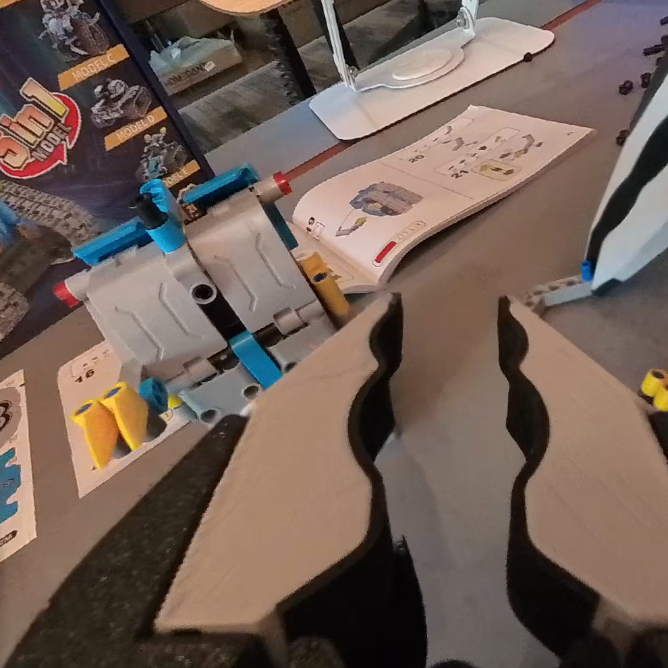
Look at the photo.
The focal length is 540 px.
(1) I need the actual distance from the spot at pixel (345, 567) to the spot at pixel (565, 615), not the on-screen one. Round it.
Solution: 0.03 metres
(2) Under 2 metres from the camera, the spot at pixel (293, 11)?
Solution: no
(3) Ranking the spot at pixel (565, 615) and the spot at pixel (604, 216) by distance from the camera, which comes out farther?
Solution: the spot at pixel (604, 216)
